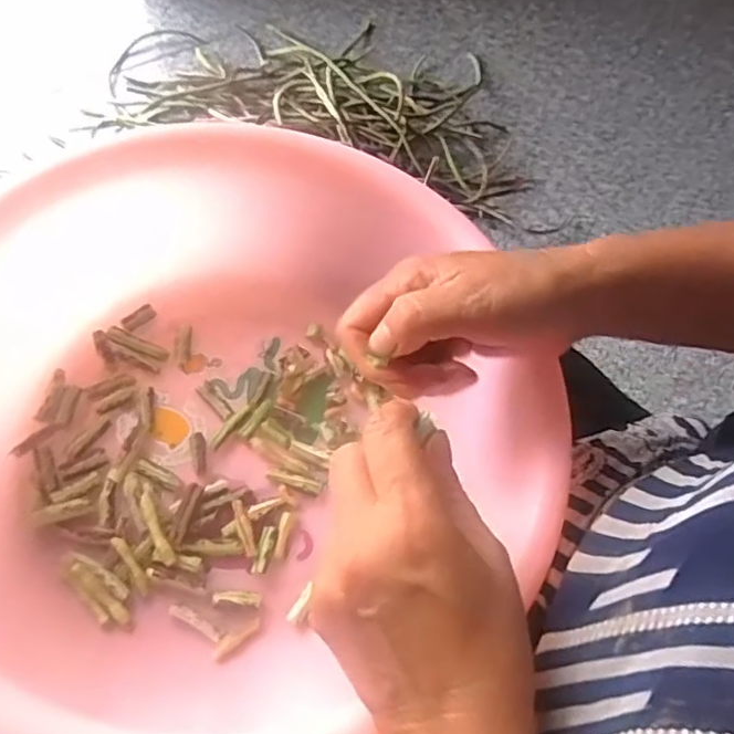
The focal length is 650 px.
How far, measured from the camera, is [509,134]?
0.950 meters

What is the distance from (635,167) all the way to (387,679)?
92.0cm

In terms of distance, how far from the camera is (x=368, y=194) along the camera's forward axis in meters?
0.382

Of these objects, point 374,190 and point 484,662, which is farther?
point 374,190

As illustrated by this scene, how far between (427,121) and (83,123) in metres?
0.473

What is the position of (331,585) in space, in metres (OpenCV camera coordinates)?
(-0.012, 0.073, 0.221)

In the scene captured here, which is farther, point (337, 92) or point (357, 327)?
point (337, 92)

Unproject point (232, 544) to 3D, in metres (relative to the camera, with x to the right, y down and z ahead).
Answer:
(-0.074, 0.097, 0.361)

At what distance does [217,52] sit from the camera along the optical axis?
969 mm

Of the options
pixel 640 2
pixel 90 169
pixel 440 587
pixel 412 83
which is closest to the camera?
pixel 440 587

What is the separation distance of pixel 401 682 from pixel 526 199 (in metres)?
0.804

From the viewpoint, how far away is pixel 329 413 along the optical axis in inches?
15.97

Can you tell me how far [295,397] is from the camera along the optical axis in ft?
1.336

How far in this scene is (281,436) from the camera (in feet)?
1.295

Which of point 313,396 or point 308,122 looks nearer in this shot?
point 313,396

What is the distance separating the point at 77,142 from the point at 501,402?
32.19 inches

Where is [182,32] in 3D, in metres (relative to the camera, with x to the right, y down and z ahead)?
(-0.288, -0.523, 0.994)

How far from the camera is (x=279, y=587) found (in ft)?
1.193

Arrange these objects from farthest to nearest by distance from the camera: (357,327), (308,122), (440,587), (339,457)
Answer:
(308,122) > (357,327) > (339,457) > (440,587)

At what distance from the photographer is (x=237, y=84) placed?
2.911ft

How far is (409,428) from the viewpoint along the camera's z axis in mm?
234

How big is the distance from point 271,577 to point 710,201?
2.853ft

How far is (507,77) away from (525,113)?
0.077 meters
